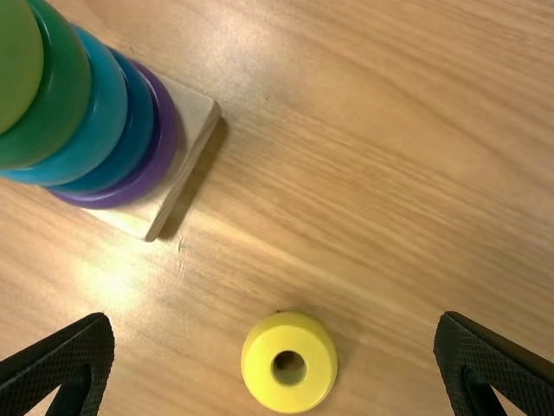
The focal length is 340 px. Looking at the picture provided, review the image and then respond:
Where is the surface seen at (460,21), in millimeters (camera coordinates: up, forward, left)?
(107, 188, -107)

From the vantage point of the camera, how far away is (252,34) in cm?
19.7

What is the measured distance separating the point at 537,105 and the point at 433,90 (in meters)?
0.057

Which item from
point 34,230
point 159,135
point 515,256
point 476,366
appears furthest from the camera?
point 34,230

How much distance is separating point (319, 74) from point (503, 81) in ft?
0.334

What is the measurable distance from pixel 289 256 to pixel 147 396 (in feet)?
0.373

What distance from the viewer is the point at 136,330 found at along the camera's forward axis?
192 mm

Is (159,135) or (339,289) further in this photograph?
(339,289)

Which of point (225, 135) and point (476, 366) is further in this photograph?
point (225, 135)

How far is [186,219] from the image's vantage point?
0.635ft

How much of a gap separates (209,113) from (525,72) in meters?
0.175

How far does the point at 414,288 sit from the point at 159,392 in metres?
0.154

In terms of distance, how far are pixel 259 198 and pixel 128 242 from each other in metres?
0.080

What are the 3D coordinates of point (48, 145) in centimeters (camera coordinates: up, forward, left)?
(2.0, 10.6, 7.1)

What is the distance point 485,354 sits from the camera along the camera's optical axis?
0.072 meters

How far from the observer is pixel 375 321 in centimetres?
18.3

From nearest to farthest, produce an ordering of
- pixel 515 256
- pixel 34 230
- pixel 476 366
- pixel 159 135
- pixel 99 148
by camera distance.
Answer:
pixel 476 366, pixel 99 148, pixel 159 135, pixel 515 256, pixel 34 230

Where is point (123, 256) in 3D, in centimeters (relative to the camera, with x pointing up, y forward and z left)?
(-2.8, 19.5, 8.6)

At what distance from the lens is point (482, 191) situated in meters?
0.182

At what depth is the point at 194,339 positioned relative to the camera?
0.189m

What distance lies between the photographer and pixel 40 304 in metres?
0.197

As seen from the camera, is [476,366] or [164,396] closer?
[476,366]

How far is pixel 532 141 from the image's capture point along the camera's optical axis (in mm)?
182
